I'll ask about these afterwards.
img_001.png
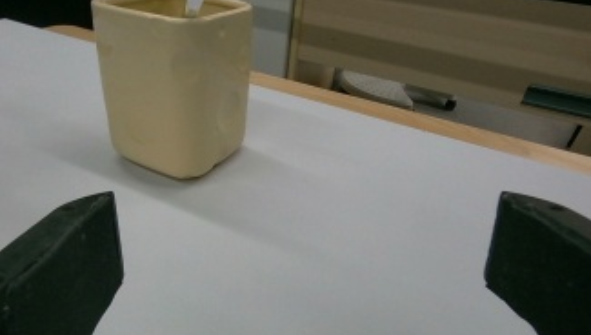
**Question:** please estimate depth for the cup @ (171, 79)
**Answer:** 22.7 centimeters

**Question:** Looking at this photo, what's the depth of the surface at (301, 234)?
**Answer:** 24.2 centimeters

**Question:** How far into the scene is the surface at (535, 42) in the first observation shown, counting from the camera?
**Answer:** 122.1 centimeters

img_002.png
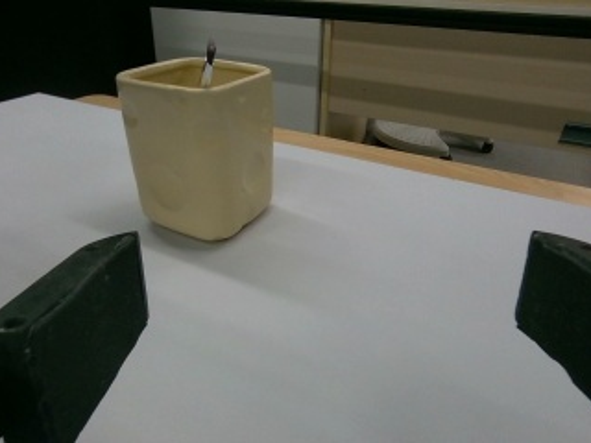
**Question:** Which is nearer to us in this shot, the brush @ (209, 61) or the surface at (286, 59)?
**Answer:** the brush @ (209, 61)

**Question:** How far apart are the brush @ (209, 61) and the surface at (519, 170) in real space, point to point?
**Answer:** 199.6 centimeters

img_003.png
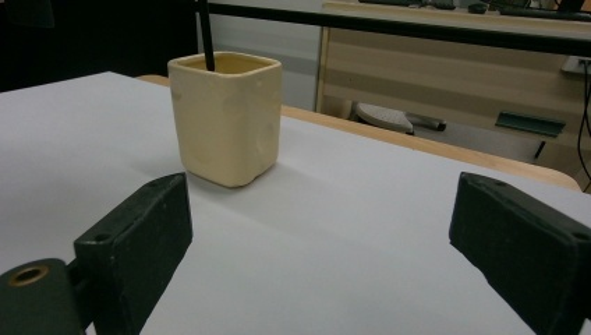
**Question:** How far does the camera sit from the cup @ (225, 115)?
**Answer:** 24.5 centimeters

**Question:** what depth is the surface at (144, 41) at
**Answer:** 128.0 centimeters

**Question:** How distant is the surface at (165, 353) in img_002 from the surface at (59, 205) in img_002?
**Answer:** 19.4 centimeters

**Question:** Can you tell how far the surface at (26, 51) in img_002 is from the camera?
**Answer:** 110.1 centimeters

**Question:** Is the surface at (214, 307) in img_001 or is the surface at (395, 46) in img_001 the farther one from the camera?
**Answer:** the surface at (395, 46) in img_001

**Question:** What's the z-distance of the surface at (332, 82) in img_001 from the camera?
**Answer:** 211.5 centimeters

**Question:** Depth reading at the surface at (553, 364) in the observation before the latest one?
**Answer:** 20.2 centimeters

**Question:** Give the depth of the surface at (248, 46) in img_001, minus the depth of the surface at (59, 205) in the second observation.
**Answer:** -6.1 centimeters

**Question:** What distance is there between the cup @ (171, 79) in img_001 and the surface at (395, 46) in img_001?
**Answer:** 128.6 centimeters

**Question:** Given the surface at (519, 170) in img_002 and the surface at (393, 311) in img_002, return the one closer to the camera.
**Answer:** the surface at (393, 311) in img_002

